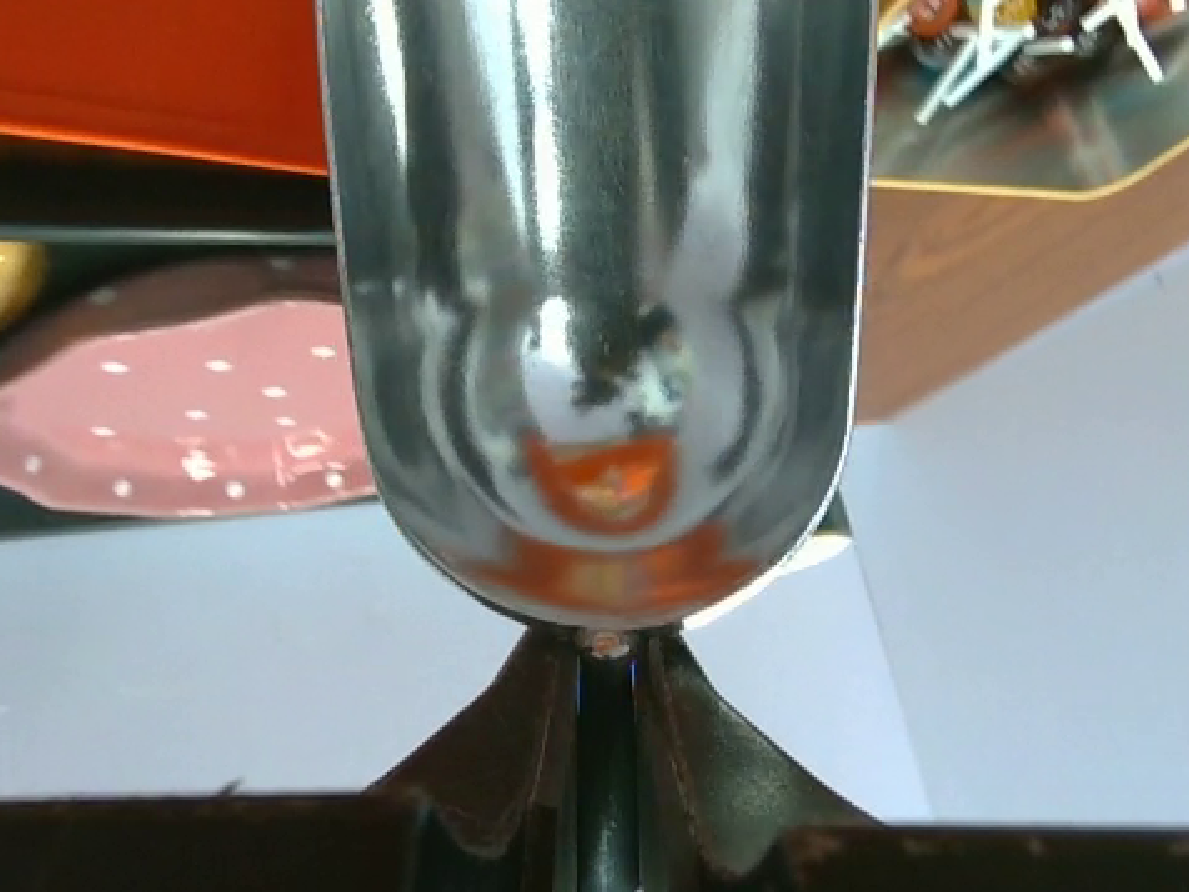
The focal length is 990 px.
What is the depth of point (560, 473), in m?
0.114
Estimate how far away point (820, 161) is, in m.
0.103
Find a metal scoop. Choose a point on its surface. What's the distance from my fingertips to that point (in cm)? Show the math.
Where the fingertips would meet: pixel (607, 599), depth ≈ 14.9 cm
Metal scoop: pixel (600, 71), depth ≈ 10.2 cm
Forward = object depth − fingertip depth = 10.2 − 14.9 = -4.7 cm
Right of the fingertips ≈ 0.0 cm
Down from the fingertips ≈ -6.1 cm
Distance = √(forward² + right² + down²) = √((-4.7)² + 0.0² + (-6.1)²) = 7.7 cm
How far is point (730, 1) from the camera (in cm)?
9.9
